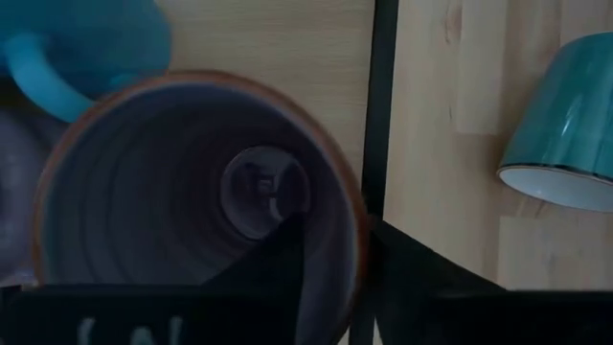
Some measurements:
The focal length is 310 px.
[request] Suppose a depth-based mist overlay is applied to the picture. Which of the teal mug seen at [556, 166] or the handle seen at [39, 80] would be hidden more by the mist?
[reply] the teal mug
[request] To get the teal mug centred in the shot as soon as possible, should the camera turn left or right?
[reply] right
[request] Which of the handle or the teal mug would a ball rolled straight from the camera at constant speed hit first, if aimed at each in turn?
[reply] the handle
[request] Should a gripper that must stay clear of the handle avoid moving left from the teal mug, as seen by the camera?
[reply] yes
[request] If this picture were rotated 90 degrees counterclockwise, which of the teal mug or the handle would be further left?
[reply] the handle
[request] Nudging the handle so it sits further from the image's vertical centre line means moving it which way, right or left?
[reply] left
